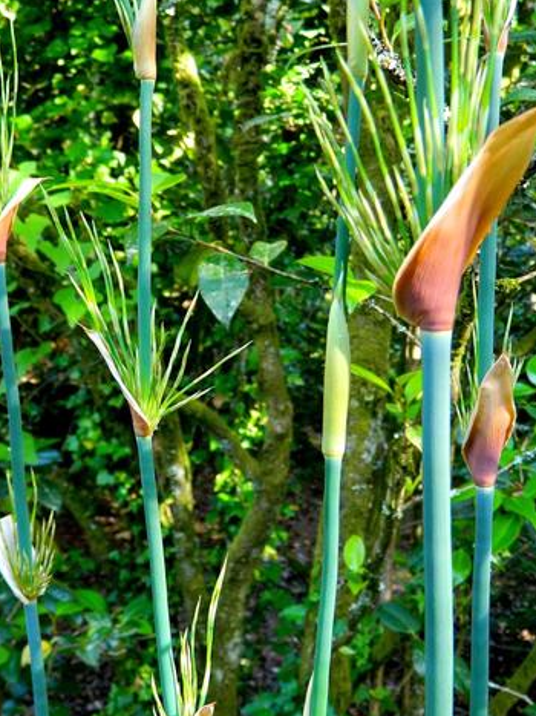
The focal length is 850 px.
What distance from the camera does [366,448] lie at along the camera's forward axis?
1147 millimetres

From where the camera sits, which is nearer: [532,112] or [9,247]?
[532,112]

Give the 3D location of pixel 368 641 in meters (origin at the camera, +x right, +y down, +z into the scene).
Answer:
(0.15, 0.42, 1.28)

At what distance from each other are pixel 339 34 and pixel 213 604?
32.7 inches

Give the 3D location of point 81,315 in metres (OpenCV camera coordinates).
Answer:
(-0.26, -0.06, 1.16)

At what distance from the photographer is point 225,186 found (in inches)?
49.8

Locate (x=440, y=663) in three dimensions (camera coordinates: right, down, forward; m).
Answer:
(0.05, 0.10, 0.27)

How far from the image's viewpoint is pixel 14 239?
126 centimetres

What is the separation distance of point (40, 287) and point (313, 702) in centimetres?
118

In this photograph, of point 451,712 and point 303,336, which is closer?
point 451,712

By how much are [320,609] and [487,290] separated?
144 mm

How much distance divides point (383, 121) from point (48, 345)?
66cm

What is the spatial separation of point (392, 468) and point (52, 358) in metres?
1.06

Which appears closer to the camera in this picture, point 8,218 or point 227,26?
point 8,218

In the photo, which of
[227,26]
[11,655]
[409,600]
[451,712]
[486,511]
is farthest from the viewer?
[227,26]

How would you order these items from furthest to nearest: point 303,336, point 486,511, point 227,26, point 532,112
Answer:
point 303,336 > point 227,26 > point 486,511 > point 532,112

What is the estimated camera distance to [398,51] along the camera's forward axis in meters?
0.72

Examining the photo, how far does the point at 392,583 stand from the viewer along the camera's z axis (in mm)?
1348

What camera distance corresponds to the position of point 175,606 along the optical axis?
1.82 metres

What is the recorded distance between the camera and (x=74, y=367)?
5.92ft

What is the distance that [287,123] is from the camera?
1627 mm

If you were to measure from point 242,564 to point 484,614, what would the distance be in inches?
40.3

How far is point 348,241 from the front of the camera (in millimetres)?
320
